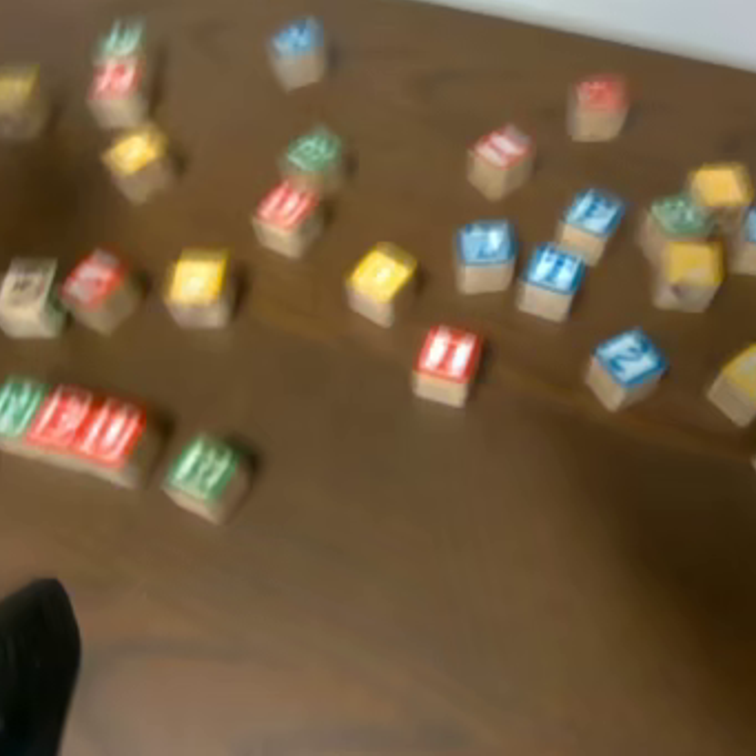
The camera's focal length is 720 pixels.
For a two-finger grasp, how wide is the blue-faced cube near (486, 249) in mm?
36 mm
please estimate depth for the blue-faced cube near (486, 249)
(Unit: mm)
453 mm
